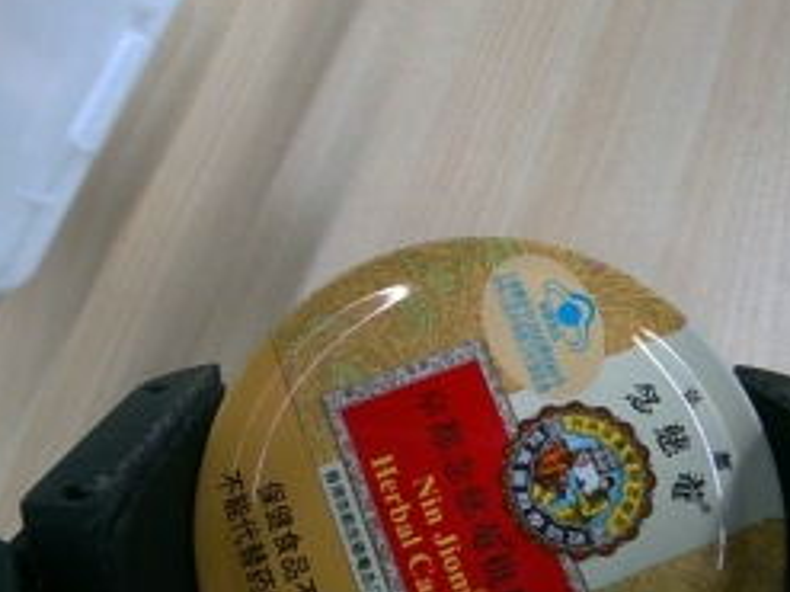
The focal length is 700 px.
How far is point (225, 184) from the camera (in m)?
0.159
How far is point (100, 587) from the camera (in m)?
0.065
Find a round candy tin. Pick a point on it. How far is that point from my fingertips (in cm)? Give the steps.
Where the fingertips would meet: at (472, 411), depth ~ 11.4 cm
Round candy tin: at (490, 520), depth ~ 7.4 cm
Ahead = object depth - fingertip depth = 7.4 - 11.4 = -4.0 cm
Right of the fingertips ~ -0.1 cm
Down from the fingertips ~ 0.9 cm
Total distance = sqrt(ahead**2 + right**2 + down**2) = sqrt((-4.0)**2 + (-0.1)**2 + 0.9**2) = 4.1 cm
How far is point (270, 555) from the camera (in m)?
0.074
